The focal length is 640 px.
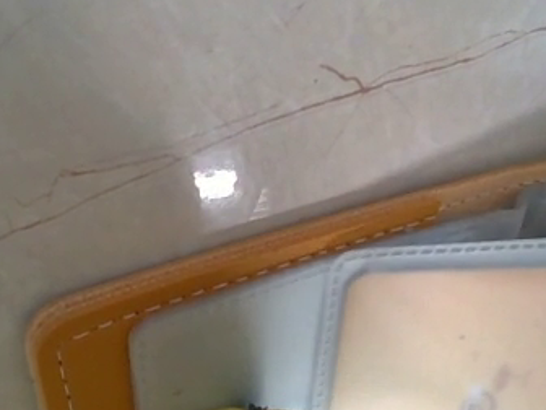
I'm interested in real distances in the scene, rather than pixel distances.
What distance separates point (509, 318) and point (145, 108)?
0.064 meters

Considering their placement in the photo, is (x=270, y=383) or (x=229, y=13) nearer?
(x=229, y=13)

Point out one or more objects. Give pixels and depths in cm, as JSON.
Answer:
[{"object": "grey-blue panel", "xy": [228, 350], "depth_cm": 8.5}, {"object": "card", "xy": [488, 366], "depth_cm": 10.2}]

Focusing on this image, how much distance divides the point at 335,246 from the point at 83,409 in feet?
0.127

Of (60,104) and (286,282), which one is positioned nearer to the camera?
(60,104)

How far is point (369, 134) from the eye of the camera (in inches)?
3.32

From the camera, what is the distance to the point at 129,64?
6.3 cm

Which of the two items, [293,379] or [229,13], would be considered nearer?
[229,13]

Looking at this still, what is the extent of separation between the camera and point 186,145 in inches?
2.79

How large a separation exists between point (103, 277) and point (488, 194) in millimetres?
59

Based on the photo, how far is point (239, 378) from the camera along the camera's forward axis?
89 mm

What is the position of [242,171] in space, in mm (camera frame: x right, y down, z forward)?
(-4, -4, 77)

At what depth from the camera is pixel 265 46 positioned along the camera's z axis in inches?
2.75

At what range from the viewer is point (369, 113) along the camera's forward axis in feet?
0.270

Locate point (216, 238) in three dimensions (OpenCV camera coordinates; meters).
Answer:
(-0.007, 0.004, 0.080)

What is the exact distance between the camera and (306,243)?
0.084m

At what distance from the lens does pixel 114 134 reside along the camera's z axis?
66mm
